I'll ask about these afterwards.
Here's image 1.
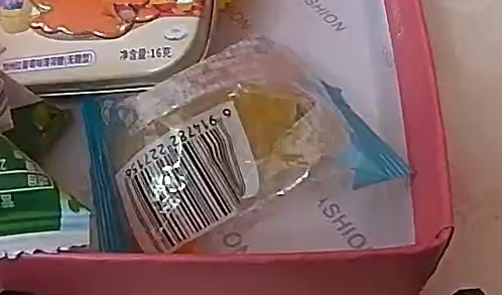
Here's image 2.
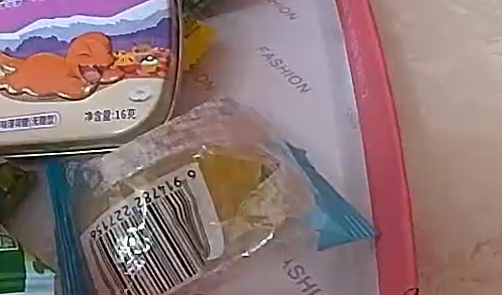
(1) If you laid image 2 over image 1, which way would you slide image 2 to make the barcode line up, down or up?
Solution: Up.
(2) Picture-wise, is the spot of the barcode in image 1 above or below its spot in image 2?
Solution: Above.
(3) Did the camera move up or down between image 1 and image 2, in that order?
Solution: Up.
